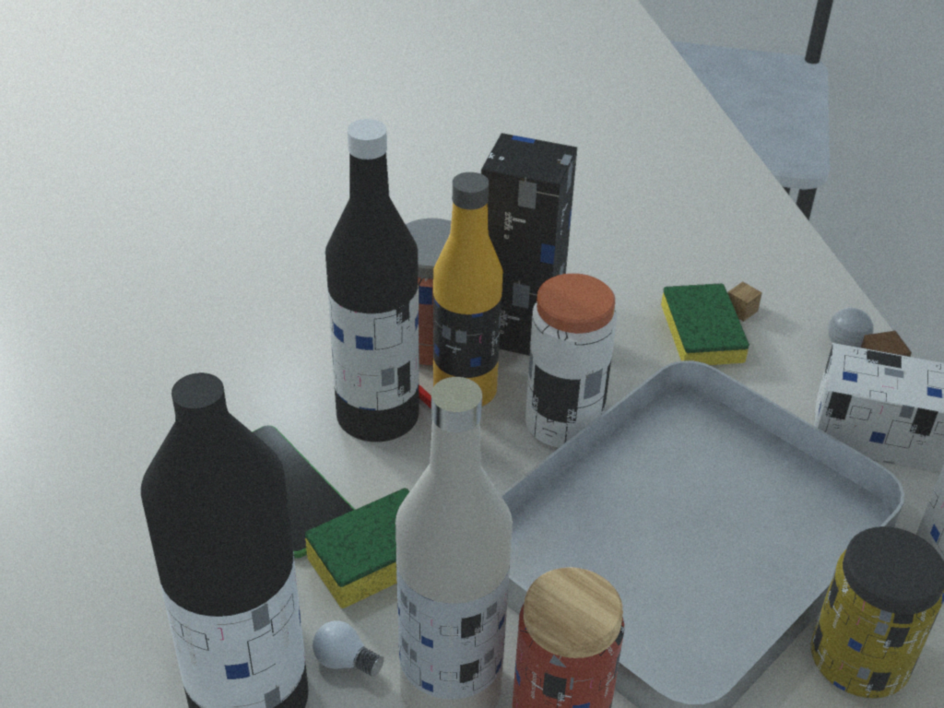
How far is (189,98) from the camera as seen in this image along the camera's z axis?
156.8 cm

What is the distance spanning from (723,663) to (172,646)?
0.420m

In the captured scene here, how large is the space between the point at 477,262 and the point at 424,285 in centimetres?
8.9

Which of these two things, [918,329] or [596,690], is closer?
[596,690]

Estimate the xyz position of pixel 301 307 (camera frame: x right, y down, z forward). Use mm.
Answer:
(-171, -47, 1273)

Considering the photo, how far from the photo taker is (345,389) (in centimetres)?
110.6

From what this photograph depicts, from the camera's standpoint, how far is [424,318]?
3.828 feet

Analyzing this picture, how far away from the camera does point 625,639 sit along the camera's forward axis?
98.0 centimetres

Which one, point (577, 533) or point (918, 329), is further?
point (918, 329)

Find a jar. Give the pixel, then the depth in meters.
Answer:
(879, 611), 0.885 meters

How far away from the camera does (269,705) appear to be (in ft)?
2.896

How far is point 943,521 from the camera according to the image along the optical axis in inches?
40.08

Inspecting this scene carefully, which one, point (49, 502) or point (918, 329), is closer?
point (49, 502)

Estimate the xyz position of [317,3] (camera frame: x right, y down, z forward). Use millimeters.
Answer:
(-215, -488, 1764)

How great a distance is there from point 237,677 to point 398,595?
12.0 cm

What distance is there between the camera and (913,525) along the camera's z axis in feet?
3.533

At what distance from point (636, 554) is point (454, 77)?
79.1 centimetres

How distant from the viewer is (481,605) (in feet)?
2.726
